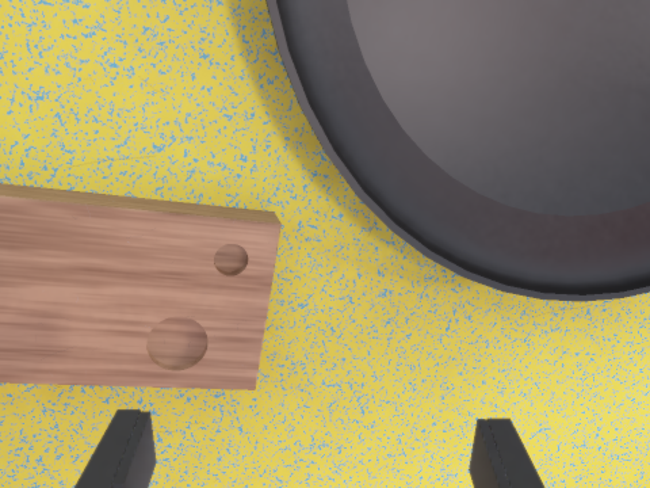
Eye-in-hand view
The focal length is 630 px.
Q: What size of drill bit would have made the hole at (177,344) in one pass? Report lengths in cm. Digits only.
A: 2
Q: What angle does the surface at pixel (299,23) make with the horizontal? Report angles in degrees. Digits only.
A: 30
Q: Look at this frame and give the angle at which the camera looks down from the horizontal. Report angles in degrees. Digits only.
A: 67
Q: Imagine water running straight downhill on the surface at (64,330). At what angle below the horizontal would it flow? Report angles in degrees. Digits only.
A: 0
